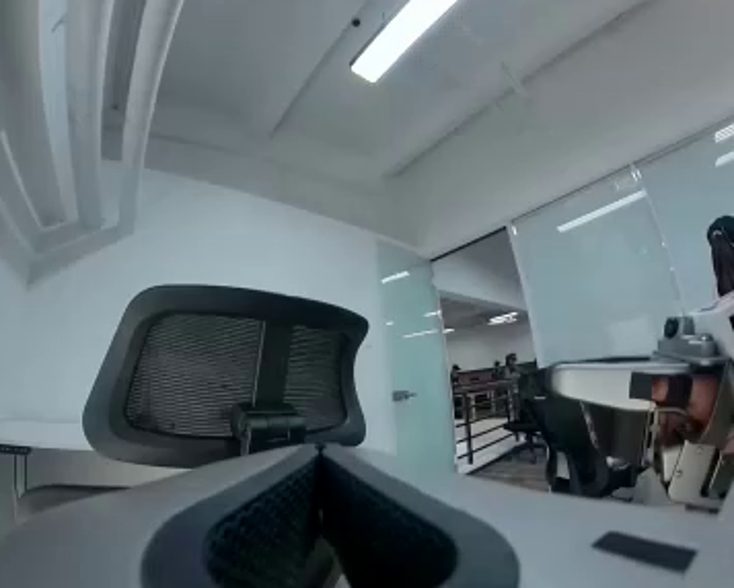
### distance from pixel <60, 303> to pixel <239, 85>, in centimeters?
Pixel <239, 85> lies at a distance from pixel <60, 303> of about 200 centimetres.

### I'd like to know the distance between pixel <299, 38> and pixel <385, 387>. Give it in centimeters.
Measured in 3D, the distance from pixel <299, 38> to pixel <385, 387> is 275 centimetres.

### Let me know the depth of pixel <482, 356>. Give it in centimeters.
The distance between the lens and pixel <482, 356> is 420 centimetres.

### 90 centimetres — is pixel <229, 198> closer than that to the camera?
no

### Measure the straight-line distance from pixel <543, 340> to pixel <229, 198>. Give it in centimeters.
The estimated distance from pixel <229, 198> to pixel <543, 340> is 277 centimetres.

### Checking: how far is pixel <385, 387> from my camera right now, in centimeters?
Pixel <385, 387> lies at roughly 259 centimetres from the camera.

